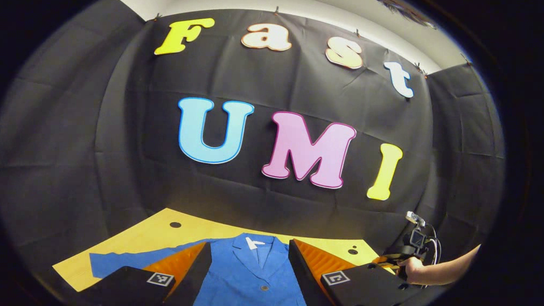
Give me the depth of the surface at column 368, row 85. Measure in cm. About 59.0 cm.
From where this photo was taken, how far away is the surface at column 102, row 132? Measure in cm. About 51.0 cm.
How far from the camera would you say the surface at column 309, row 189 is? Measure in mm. About 672 mm.
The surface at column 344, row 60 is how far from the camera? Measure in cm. About 59.8 cm.
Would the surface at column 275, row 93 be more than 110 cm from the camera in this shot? No.
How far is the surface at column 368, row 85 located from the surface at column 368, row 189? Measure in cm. About 49.3 cm.
